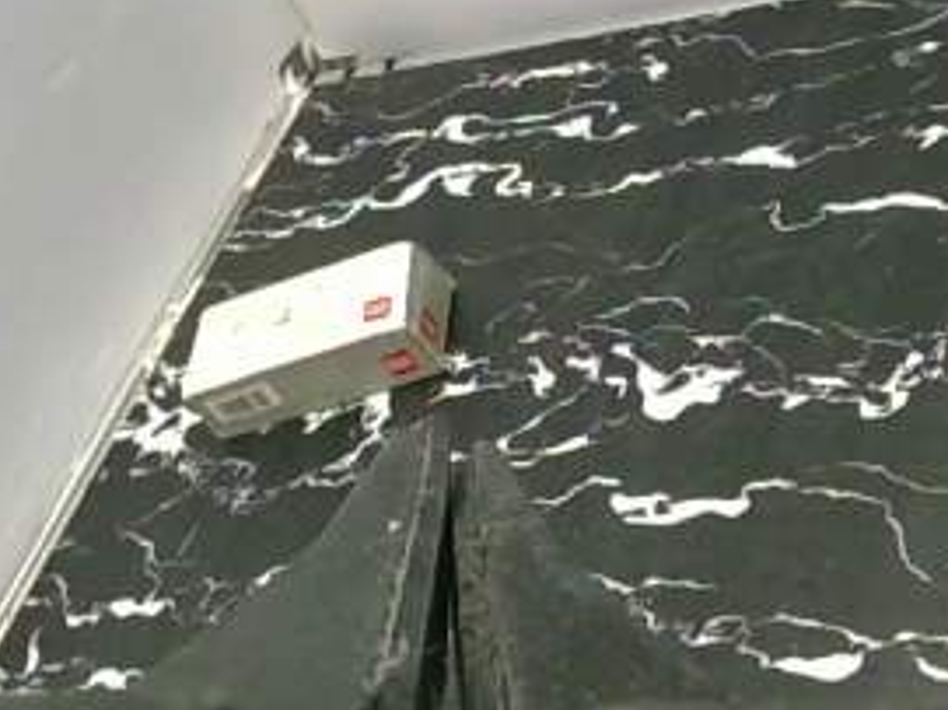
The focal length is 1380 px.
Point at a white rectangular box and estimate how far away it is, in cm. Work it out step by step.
Pixel: (344, 330)
Edges: (182, 386), (448, 298)
Apparent size = √((448 - 182)² + (386 - 298)²) = 280 px
True size ≈ 12.3 cm
Distance from the camera = focal length × true size / apparent size = 1380 × 12.3 / 280 = 60.6 cm
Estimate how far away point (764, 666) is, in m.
0.423
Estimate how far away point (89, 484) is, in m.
0.645
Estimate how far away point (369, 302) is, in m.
0.583
